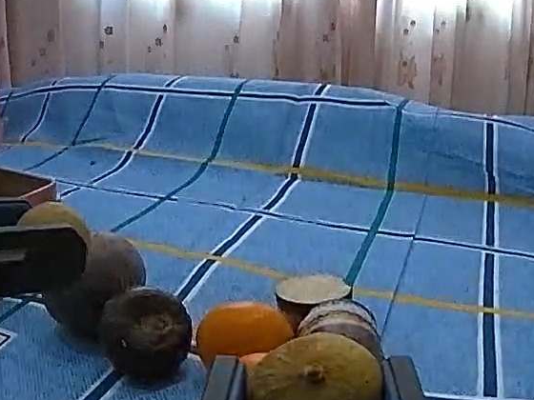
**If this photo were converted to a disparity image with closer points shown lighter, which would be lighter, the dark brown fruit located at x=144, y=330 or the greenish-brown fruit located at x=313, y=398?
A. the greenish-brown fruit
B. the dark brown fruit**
A

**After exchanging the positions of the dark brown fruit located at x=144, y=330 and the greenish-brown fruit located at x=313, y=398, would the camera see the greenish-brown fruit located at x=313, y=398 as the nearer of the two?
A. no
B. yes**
A

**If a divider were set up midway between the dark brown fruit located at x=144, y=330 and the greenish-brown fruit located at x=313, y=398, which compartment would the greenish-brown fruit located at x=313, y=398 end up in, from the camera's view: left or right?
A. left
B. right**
B

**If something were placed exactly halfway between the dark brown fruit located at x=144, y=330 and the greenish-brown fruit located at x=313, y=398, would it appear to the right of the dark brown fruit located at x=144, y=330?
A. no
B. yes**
B

